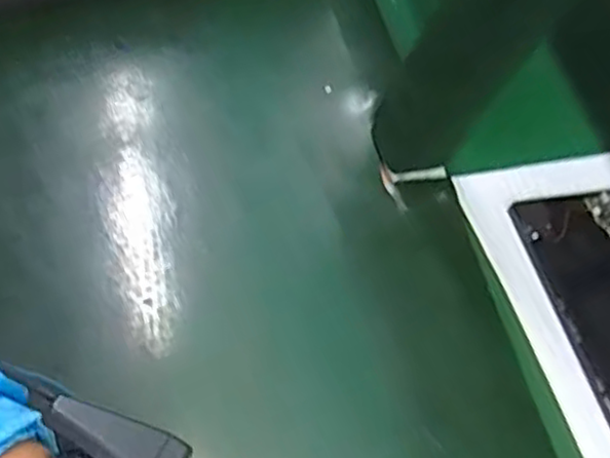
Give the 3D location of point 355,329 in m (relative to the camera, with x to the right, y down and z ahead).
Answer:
(0.028, 0.061, 0.450)

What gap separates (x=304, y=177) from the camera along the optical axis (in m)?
0.503

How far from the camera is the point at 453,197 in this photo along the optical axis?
500 millimetres

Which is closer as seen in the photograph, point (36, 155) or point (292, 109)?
point (36, 155)

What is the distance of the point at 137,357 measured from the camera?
421mm

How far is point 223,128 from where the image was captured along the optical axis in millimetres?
516

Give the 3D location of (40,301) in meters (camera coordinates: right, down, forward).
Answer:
(-0.170, 0.047, 0.427)

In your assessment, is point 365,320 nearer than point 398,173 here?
Yes

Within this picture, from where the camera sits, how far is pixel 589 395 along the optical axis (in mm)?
464

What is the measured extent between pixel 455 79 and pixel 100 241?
0.794ft

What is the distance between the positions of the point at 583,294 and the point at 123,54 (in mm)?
365

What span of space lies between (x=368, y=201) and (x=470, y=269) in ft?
0.258

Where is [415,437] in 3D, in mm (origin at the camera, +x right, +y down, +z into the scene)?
(59, 119, 431)

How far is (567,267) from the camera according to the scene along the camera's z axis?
0.508 m

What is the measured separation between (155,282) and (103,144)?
11.3 centimetres

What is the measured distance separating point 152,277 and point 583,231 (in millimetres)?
300

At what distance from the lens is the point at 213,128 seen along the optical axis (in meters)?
0.512

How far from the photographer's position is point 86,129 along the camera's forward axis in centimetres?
48.2

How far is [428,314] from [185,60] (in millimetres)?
262

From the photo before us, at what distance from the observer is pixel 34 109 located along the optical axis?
483mm

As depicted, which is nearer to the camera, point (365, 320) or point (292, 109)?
point (365, 320)
